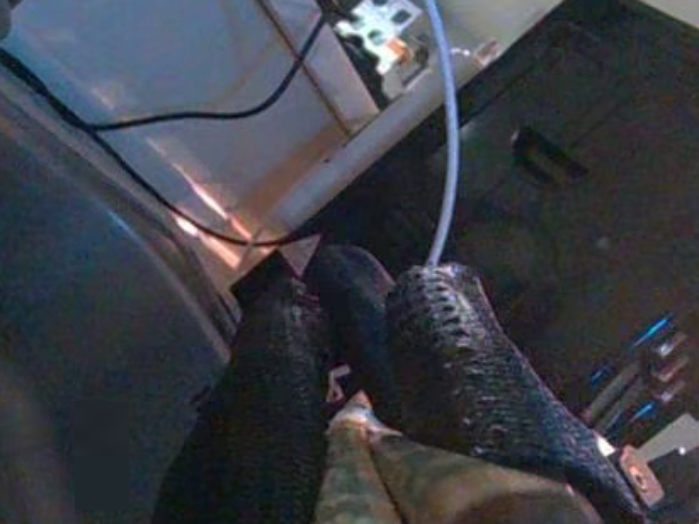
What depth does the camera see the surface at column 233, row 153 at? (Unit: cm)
69 cm.
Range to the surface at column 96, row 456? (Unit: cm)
50 cm.
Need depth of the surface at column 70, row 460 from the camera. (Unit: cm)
50 cm.
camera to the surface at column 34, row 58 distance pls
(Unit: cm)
52 cm.
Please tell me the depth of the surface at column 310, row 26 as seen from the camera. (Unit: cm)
60 cm.
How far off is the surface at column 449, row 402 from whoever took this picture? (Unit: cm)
7 cm.
